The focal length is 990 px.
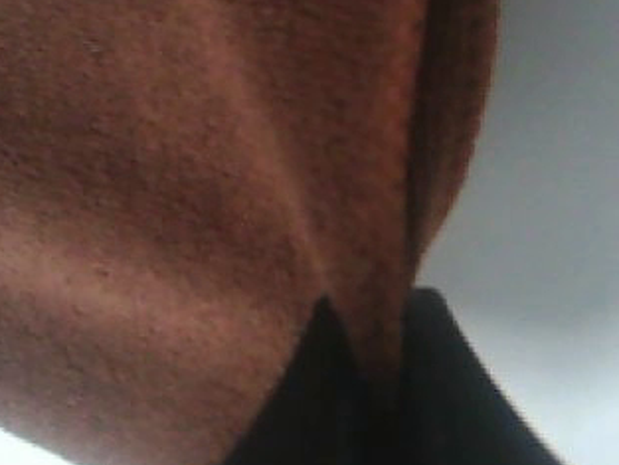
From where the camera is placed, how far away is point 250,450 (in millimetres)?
87

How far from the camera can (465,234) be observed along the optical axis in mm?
154

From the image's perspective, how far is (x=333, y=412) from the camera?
0.091m

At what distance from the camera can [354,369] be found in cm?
10.1

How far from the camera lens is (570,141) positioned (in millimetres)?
135

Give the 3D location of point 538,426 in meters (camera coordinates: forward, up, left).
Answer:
(0.172, -0.033, -0.039)

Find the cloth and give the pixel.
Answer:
(93, 28)

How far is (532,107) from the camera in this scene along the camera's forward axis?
5.31 inches

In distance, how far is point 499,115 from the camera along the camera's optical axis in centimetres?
13.8

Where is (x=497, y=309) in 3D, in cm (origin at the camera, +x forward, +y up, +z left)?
(16.1, -1.2, -3.0)

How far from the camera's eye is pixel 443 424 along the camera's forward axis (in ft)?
0.292
